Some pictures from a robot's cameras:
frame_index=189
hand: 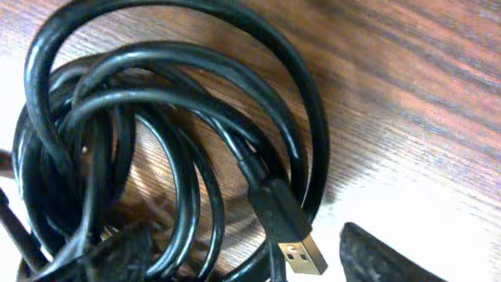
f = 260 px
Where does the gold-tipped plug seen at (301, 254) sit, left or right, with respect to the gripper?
right
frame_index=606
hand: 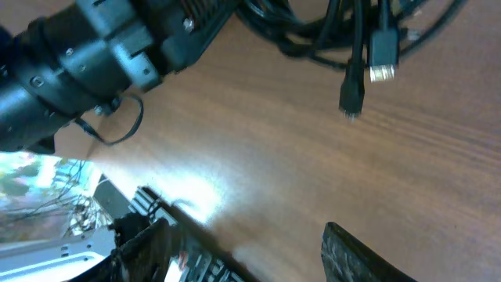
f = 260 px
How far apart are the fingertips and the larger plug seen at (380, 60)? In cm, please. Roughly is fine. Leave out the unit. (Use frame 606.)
13
